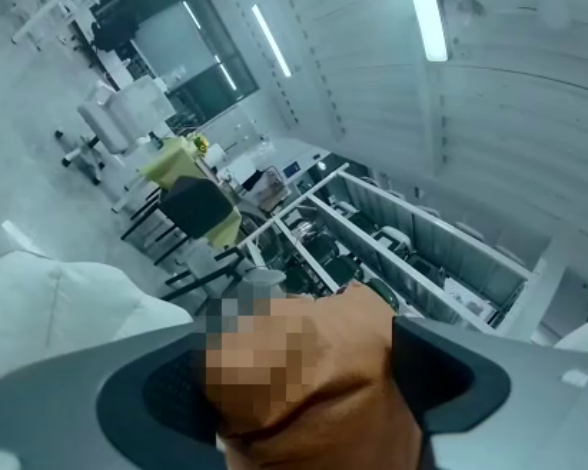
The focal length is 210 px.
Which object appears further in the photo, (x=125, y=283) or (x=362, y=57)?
(x=362, y=57)

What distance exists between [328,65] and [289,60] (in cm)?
77.5

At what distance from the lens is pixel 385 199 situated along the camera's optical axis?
1.755 meters

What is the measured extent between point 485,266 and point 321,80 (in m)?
3.277

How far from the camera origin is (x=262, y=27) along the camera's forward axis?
2.289 meters

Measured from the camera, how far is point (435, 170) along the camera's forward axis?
2.108 metres

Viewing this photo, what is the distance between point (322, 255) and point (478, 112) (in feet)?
6.256

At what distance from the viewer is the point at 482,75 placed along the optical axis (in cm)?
105.8

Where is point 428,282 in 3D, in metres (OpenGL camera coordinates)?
(0.801, -0.297, -1.152)

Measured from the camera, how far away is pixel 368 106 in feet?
8.243

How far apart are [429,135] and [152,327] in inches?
99.30

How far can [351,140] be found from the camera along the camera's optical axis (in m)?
3.476

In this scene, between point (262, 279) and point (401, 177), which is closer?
point (262, 279)

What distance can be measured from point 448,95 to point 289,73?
92.99 inches

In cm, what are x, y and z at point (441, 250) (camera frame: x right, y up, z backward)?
(118.1, -14.5, -151.9)

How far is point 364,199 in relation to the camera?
2.144 m

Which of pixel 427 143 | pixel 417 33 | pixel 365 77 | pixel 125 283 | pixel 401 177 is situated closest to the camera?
pixel 125 283

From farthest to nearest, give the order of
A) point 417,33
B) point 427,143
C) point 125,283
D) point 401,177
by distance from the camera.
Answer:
point 401,177 → point 427,143 → point 417,33 → point 125,283

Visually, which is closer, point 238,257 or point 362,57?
point 238,257

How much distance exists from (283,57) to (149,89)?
2.147 meters

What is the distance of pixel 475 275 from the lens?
1.299 m

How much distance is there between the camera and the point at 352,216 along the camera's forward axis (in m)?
1.937

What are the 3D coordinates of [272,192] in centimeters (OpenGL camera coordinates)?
(-56.1, 110.3, -548.3)
